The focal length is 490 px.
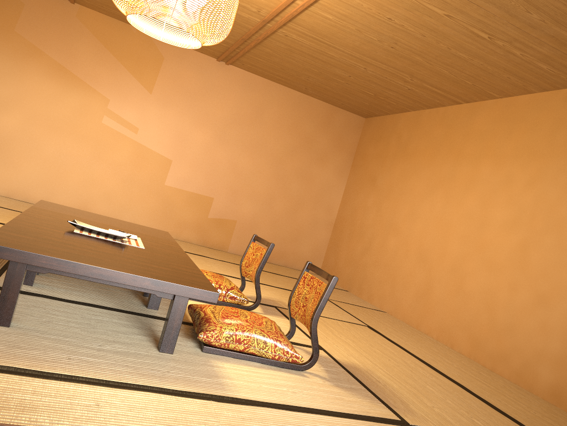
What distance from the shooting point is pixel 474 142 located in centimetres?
512

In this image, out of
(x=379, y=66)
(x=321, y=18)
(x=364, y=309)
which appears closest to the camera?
(x=321, y=18)

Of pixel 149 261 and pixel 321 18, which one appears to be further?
pixel 321 18

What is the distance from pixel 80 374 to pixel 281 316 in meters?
2.16

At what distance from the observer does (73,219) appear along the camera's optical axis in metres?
3.21

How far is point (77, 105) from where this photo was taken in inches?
241

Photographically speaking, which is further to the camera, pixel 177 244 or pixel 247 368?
pixel 177 244

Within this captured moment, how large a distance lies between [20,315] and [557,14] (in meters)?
3.55

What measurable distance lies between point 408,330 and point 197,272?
302cm

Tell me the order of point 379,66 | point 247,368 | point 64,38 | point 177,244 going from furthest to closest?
point 64,38
point 379,66
point 177,244
point 247,368

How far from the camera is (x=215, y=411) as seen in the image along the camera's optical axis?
187 cm

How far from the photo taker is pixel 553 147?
4197 mm

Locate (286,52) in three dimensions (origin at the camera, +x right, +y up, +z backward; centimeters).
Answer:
(3, 190, -550)

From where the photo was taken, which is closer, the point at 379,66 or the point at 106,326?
the point at 106,326

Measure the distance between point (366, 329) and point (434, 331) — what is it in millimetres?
971

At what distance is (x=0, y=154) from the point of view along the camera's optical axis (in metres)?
5.90

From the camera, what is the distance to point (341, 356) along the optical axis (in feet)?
10.5

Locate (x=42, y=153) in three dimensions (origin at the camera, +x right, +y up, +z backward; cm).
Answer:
(-297, 86, -606)

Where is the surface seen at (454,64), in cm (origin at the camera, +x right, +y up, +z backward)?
(154, 143, -442)

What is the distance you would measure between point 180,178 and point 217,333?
447 centimetres

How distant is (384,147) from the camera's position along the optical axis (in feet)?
22.2

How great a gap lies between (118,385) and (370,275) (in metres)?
4.73

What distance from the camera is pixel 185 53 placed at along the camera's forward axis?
648cm
